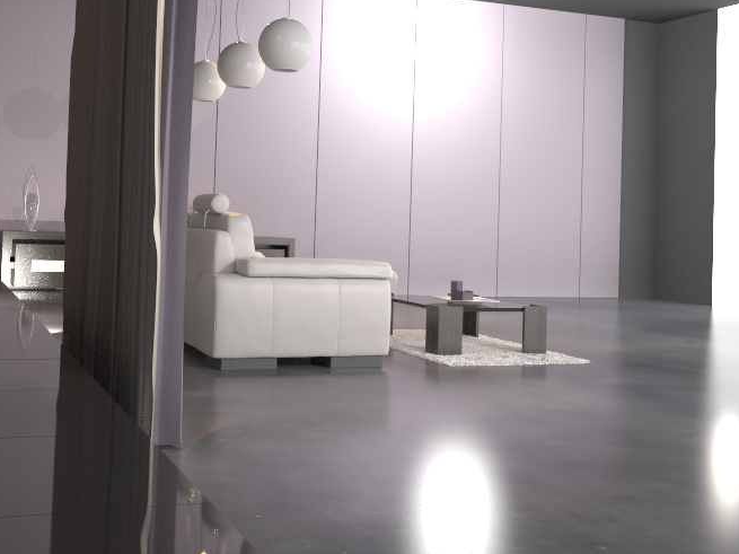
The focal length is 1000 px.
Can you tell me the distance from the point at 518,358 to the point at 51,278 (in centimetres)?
424

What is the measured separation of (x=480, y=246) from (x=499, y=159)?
0.91 metres

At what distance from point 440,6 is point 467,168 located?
1.65 metres

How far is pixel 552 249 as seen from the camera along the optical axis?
34.7 ft

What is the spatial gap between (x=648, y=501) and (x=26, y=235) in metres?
6.30

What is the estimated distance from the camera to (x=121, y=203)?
128 inches

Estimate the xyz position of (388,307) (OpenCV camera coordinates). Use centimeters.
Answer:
(9, 15, 513)

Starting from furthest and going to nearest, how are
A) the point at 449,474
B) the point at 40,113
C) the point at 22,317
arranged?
1. the point at 40,113
2. the point at 22,317
3. the point at 449,474

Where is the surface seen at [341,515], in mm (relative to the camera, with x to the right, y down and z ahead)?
(-74, 597, 2589)

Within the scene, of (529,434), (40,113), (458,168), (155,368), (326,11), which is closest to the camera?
(155,368)

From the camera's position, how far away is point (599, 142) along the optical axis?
10.7m

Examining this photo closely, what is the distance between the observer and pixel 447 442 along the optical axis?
3481 mm

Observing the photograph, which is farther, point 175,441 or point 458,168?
point 458,168

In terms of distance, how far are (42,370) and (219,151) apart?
645 cm

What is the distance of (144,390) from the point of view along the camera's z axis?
8.91 ft

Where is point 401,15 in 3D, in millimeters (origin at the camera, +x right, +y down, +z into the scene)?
(315, -2569, 9676)

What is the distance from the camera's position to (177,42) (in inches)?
121

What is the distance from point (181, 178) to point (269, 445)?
92cm

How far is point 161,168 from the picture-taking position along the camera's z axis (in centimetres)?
307

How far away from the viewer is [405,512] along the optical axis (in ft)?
8.66

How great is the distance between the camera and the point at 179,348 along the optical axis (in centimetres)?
316

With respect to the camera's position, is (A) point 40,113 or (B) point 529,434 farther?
(A) point 40,113

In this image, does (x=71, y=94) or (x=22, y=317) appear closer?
(x=22, y=317)
